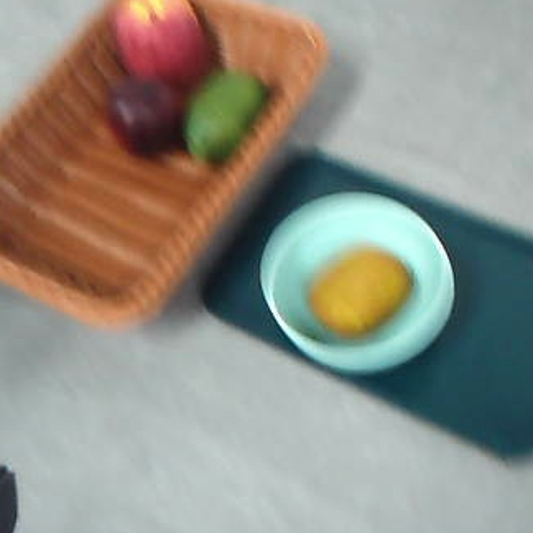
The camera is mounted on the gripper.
In this wrist-cam shot, is the mint-green bowl at pixel column 331, row 226 right of the fingers? Return a boolean.
true
How far does the arm still need to advance before the fingertips are even with the mint-green bowl at pixel column 331, row 226? Measure in centimetres. Reply in plain English.
39.2 centimetres along the approach axis.
